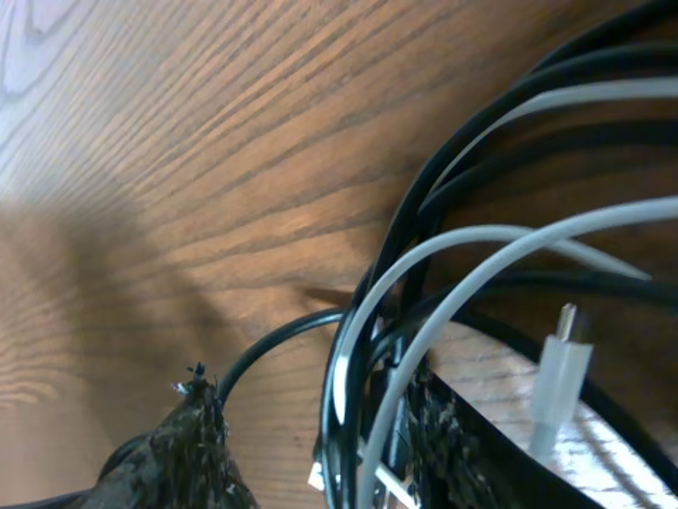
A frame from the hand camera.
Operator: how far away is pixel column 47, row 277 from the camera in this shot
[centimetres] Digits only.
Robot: 32.5
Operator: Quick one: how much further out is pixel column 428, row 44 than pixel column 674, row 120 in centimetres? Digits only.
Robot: 2.9
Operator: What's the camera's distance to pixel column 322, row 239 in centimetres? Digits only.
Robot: 15.1
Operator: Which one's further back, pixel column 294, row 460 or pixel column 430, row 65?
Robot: pixel column 294, row 460
